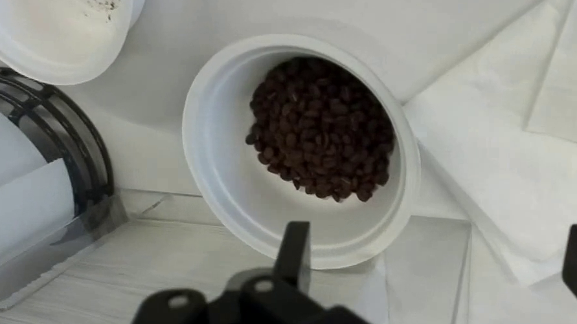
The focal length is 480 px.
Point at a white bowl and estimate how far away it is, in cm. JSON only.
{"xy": [256, 202], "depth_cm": 34.2}
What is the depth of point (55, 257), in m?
0.357
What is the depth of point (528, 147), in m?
0.286
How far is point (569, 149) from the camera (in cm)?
28.0
